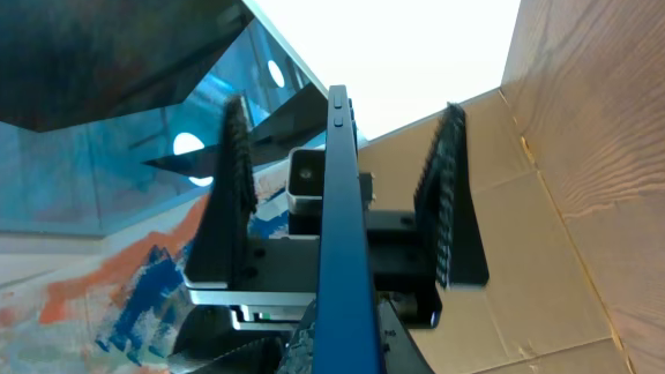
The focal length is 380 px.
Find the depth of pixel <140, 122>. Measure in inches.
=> approx. 29.7 in
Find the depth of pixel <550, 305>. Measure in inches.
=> approx. 31.5 in
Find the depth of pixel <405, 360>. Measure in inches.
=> approx. 2.6 in
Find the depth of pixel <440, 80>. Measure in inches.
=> approx. 31.9 in
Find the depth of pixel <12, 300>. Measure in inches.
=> approx. 50.6 in
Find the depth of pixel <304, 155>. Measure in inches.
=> approx. 10.2 in
